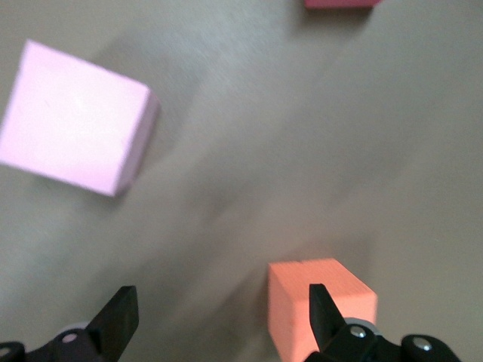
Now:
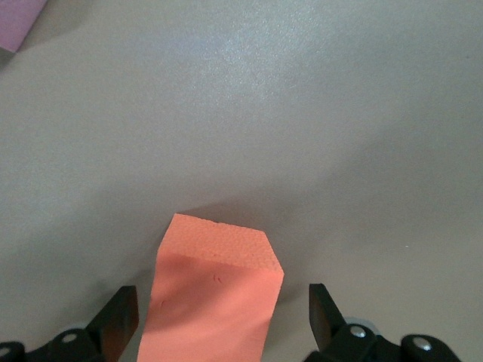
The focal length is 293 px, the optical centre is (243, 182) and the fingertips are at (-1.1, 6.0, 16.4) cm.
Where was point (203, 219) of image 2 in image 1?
[289, 261]
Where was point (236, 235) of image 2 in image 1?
[322, 269]
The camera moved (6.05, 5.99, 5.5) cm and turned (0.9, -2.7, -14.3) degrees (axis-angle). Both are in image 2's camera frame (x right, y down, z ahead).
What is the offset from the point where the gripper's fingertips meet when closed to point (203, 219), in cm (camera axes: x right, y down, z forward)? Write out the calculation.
In image 1: (289, 261)
Lens distortion: small
Without the rotation = (289, 261) rotated by (-0.9, 2.7, 14.3) degrees = (282, 277)
Parallax in x = 282 − 203 = 79 px
Pixels from centre = 282 − 243 = 39 px
Depth = (focal length × move right − pixels from centre × move ahead) / parallax = (293 × 6.05 − 39 × 5.5) / 79 = (1772.65 − 214.5) / 79 = 1558.15 / 79 = 19.7 cm
Right of the camera = (x − centre x) × depth / focal length = (203 − 243) × 19.7 / 293 = -2.7 cm
Down from the camera = (y − centre y) × depth / focal length = (219 − 182) × 19.7 / 293 = 2.5 cm
Offset = (right, down, depth) − fingertips = (-2.7, 2.5, 19.7) − (-1.1, 6.0, 16.4) = (-1.6, -3.5, 3.3) cm
Between the fingers? no
